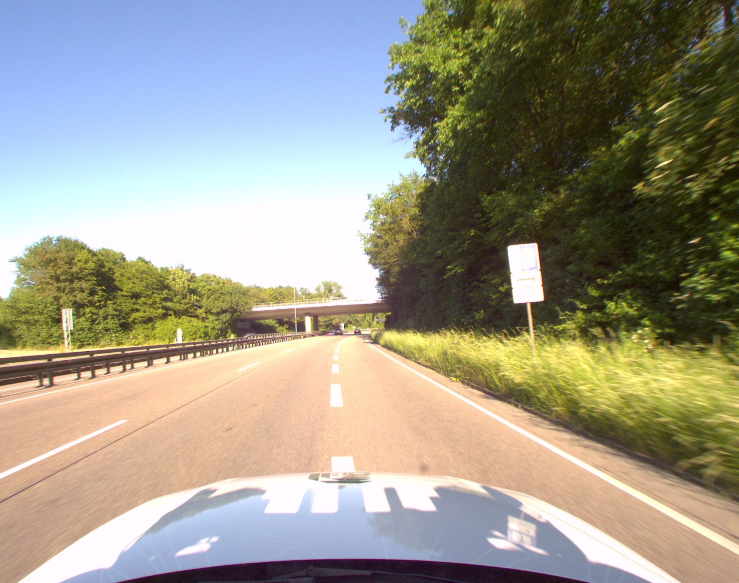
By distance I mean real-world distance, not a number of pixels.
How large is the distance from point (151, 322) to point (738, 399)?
234 ft

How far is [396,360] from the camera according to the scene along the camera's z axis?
17.9m

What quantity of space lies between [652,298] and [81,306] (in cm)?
7435

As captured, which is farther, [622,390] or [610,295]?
[610,295]

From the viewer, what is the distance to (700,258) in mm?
7960

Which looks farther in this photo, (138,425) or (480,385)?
(480,385)

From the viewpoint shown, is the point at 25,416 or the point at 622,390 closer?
the point at 622,390

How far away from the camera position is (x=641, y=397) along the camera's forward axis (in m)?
4.45

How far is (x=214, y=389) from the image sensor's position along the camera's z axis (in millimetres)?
9132

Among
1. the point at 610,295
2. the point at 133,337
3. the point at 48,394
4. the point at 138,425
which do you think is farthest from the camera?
the point at 133,337

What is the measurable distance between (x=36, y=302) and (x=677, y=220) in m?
65.0

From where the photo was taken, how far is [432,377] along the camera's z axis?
11.9m

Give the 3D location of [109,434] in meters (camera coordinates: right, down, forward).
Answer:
(-3.83, 2.07, 5.07)

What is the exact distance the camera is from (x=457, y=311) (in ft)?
71.0

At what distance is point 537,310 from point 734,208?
21.5 feet

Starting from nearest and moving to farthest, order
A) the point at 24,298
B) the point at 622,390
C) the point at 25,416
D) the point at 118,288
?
the point at 622,390 < the point at 25,416 < the point at 24,298 < the point at 118,288

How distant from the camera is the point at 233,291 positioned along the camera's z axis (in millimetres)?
76841

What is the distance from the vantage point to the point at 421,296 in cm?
3451

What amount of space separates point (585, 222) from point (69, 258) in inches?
2675

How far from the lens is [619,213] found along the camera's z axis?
10.9m

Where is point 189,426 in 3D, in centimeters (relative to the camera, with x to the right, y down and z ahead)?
(-288, 211, 564)

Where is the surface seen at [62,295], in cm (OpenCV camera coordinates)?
(-4408, 50, 5077)

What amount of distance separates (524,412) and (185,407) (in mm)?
6484
